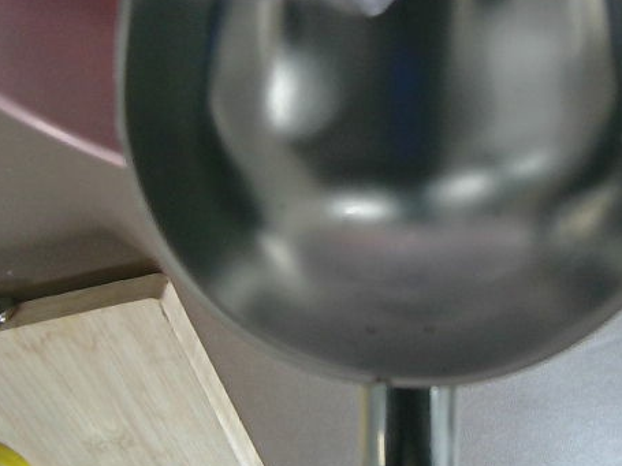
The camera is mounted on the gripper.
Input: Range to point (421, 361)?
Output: 11.1 centimeters
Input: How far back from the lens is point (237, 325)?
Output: 11.8 centimeters
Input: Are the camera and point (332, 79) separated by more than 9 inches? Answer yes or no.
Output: no
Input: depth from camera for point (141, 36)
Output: 11.8 centimeters
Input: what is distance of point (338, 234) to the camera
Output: 12.3 centimeters
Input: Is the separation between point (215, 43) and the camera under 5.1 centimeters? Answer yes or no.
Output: no
